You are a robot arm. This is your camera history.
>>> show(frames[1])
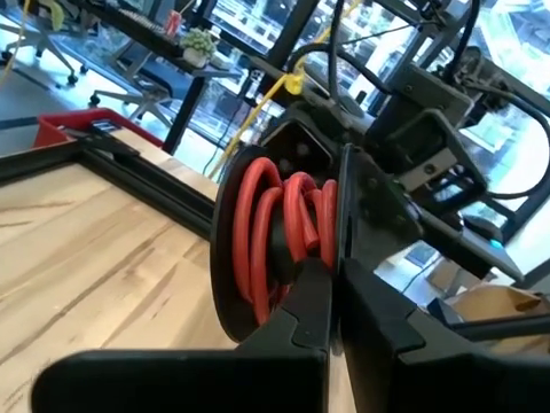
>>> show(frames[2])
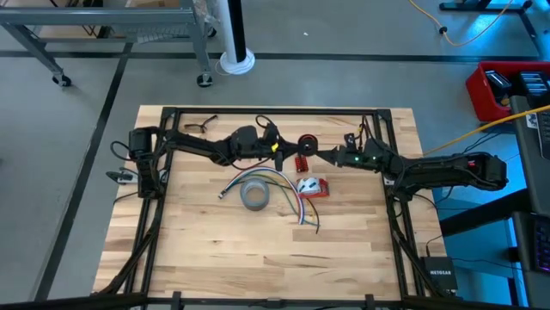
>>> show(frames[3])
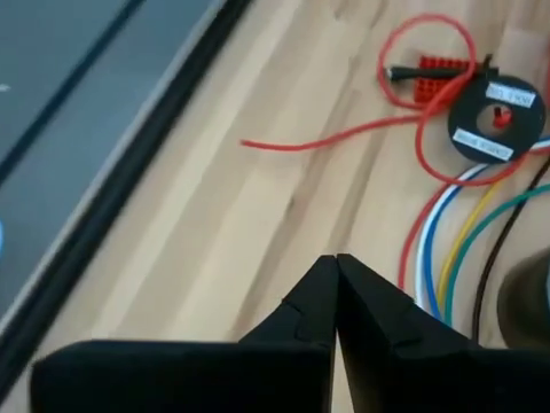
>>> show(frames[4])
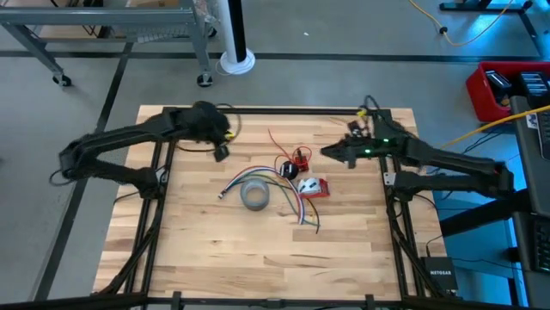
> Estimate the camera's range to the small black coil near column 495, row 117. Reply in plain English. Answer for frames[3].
It's roughly 275 mm from the lens.
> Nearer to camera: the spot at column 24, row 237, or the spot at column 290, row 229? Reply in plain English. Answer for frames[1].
The spot at column 290, row 229 is the nearer one.
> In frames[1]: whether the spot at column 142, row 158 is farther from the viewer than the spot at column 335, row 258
yes
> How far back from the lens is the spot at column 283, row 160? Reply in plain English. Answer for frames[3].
345 mm.
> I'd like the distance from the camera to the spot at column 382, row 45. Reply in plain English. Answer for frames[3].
Roughly 382 mm.
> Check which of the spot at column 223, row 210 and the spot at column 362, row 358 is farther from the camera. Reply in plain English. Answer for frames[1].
the spot at column 223, row 210
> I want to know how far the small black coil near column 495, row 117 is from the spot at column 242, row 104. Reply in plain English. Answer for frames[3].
230 mm or so.
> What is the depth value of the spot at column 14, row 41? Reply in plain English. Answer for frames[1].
Depth: 2760 mm.
